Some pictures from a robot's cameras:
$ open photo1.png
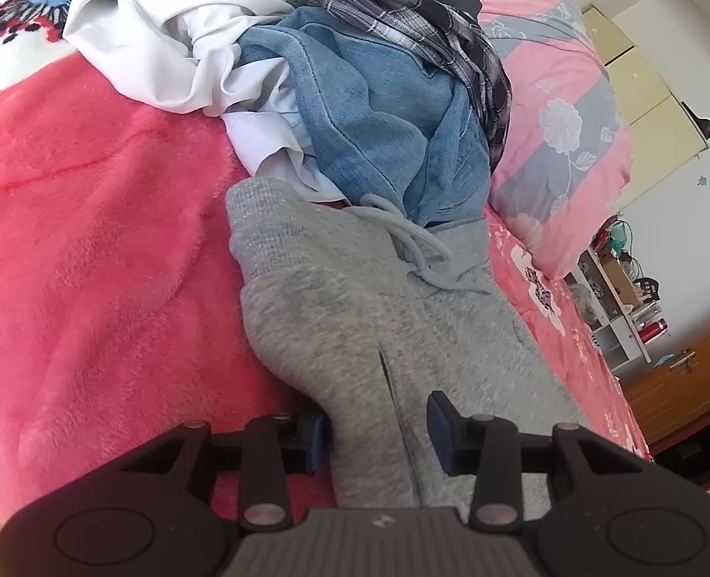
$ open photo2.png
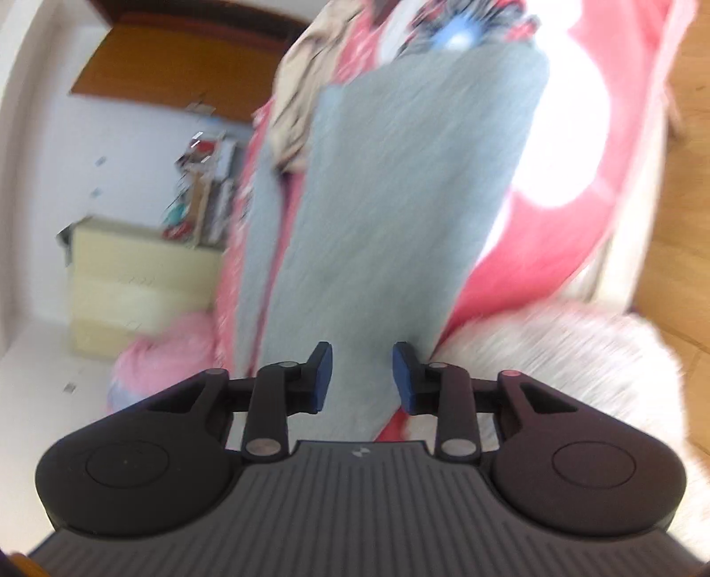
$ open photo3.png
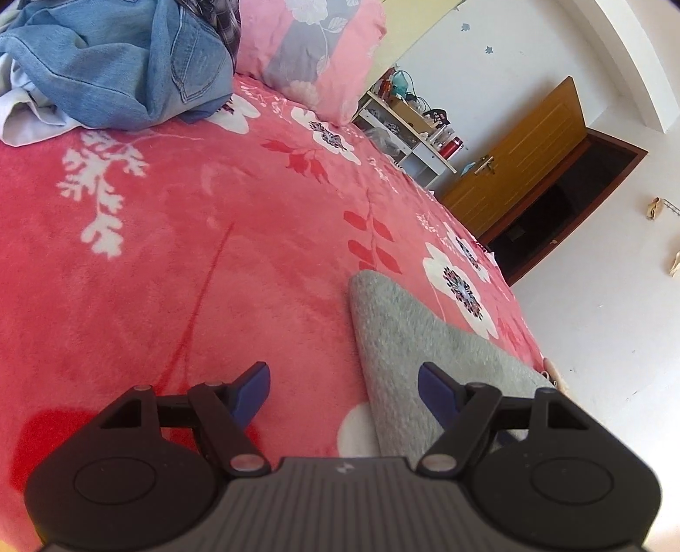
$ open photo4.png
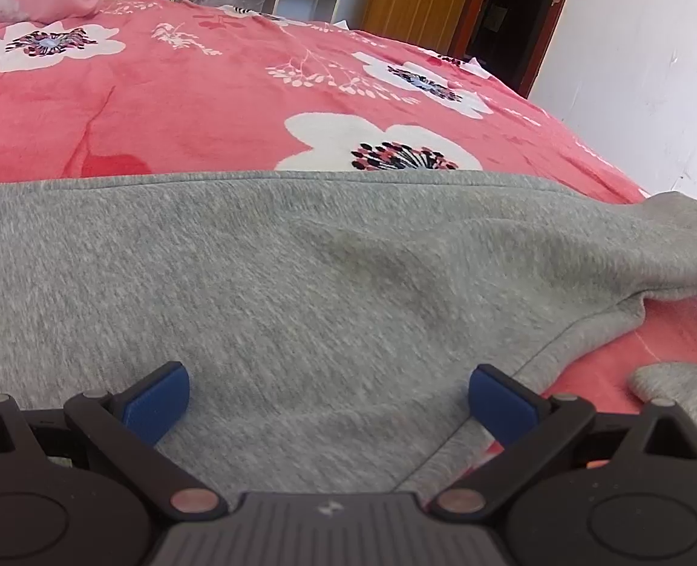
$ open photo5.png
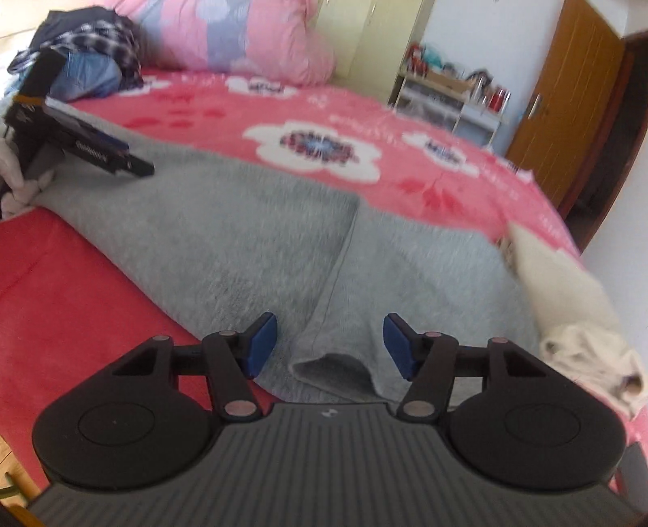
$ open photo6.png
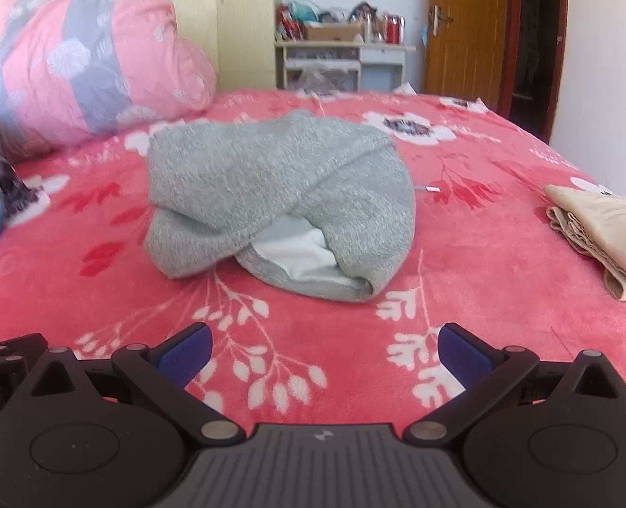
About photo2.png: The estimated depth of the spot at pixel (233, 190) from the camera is 224.0 centimetres.
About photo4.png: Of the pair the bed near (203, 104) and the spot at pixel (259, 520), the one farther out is the bed near (203, 104).
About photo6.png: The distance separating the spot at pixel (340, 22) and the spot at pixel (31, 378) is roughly 262.2 centimetres.
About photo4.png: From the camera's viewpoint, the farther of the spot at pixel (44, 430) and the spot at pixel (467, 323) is the spot at pixel (467, 323).
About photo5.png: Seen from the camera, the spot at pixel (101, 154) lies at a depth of 22.8 centimetres.
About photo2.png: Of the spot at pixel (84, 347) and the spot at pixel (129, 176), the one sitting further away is the spot at pixel (129, 176).
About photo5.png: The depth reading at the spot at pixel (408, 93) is 184.6 centimetres.
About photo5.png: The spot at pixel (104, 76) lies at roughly 46.2 centimetres from the camera.
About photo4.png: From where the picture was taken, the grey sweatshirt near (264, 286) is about 18.0 centimetres away.
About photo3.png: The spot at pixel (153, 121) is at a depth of 23.4 centimetres.
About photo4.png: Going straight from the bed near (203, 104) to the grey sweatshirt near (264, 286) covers 23.6 centimetres.
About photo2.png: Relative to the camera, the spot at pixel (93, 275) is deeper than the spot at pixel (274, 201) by 137.0 centimetres.
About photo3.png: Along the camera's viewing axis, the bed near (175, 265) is 18.3 centimetres out.
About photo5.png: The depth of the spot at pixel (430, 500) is 3.5 centimetres.
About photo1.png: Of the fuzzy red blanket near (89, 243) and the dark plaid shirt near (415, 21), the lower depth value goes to the fuzzy red blanket.
